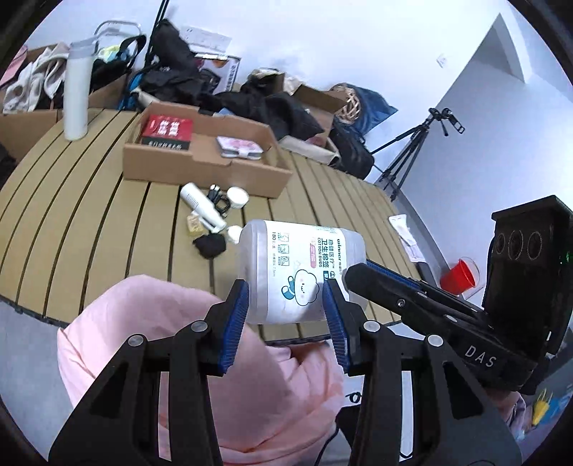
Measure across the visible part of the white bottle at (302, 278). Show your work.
Physical size ≈ 5.8 cm
Edge pixels: (301, 224), (303, 321)
Size in pixels = √((303 − 301)² + (321 − 224)²) = 97 px
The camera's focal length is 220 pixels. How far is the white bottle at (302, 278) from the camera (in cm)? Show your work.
Depth = focal length × physical size / size in pixels = 220 × 5.8 / 97 = 13.2 cm
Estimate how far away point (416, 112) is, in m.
1.162
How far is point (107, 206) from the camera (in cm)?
25.9
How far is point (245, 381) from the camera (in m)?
0.151
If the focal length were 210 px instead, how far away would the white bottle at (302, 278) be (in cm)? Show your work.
Depth = focal length × physical size / size in pixels = 210 × 5.8 / 97 = 12.6 cm
